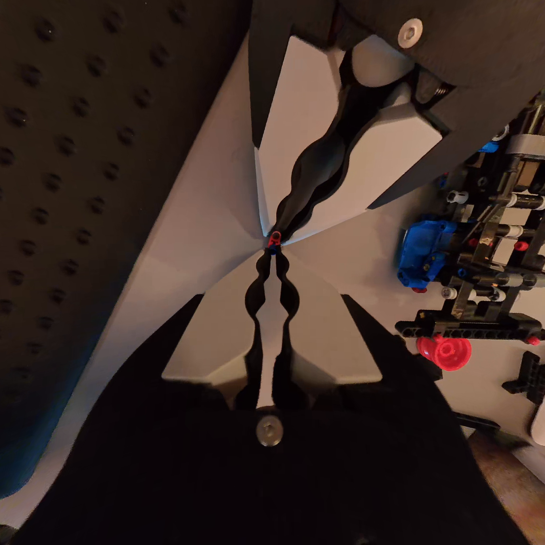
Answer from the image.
(1) How much distance separates the camera from the spot at column 327, row 207, in centimeters?
Solution: 12.0cm.
(2) Quick one: depth of the spot at column 447, row 182, in centimeters?
Solution: 14.8cm.
(3) Straight-line distance, the spot at column 177, row 394 to the spot at column 447, row 182, in centimeters?
Solution: 18.7cm.
(4) Give me the range from the camera to the spot at column 283, row 345. I need it in centimeters.
Solution: 8.1cm.
